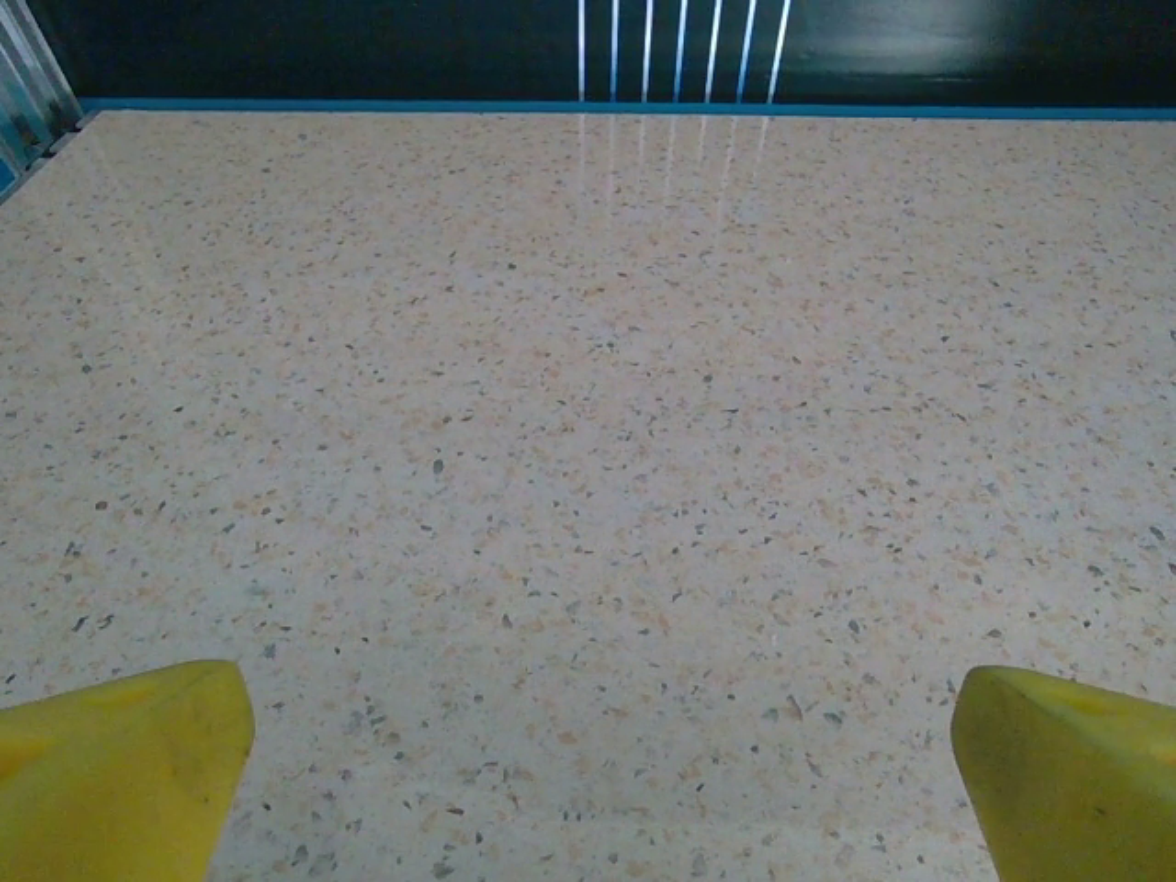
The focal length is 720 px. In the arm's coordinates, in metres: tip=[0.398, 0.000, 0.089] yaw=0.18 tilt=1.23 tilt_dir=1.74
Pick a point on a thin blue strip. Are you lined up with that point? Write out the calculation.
Thin blue strip: pixel (234, 105)
Spot straight below the gripper: (588, 857)
Error right in the picture ≈ -0.209 m
Error up in the picture ≈ 0.375 m
Picture right, in the arm's axes = (cos(yaw), sin(yaw)) = (cos(0.18), sin(0.18)) = (0.984, 0.179)
Picture up, in the arm's axes = (-sin(yaw), cos(yaw)) = (-0.179, 0.984)
Move = error right × picture right + error up × picture up = -0.209 × (0.984, 0.179) + 0.375 × (-0.179, 0.984) = (-0.273, 0.332) m
Target = tip + move = (0.398, 0.000) + (-0.273, 0.332) = (0.125, 0.332) m
Length of the move = √((-0.273)² + 0.332²) = 0.430 m
Lined up (within 0.02 m)? 0.430 ≥ 0.02, so no
